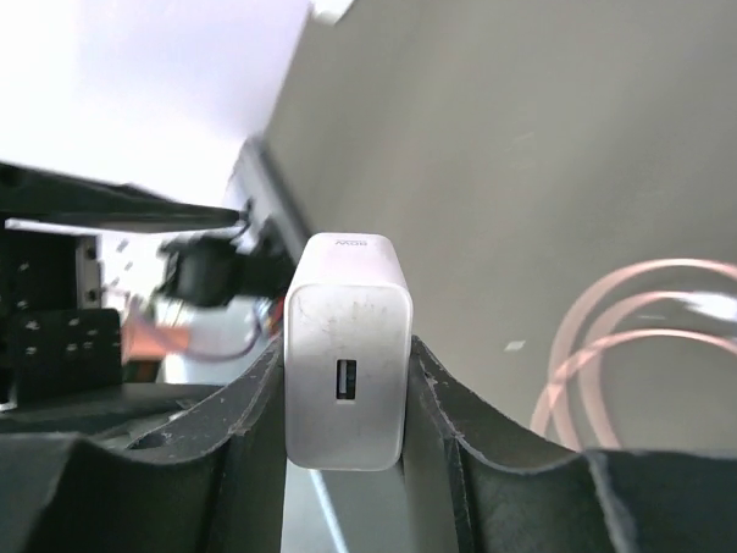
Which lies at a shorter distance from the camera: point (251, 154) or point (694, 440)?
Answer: point (694, 440)
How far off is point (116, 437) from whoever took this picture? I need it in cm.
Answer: 17.7 cm
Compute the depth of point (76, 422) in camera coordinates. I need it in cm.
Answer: 17.0 cm
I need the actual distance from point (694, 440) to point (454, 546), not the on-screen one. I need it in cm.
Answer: 21.9 cm
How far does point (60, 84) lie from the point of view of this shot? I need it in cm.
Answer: 64.7 cm
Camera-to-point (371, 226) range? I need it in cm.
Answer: 47.4 cm
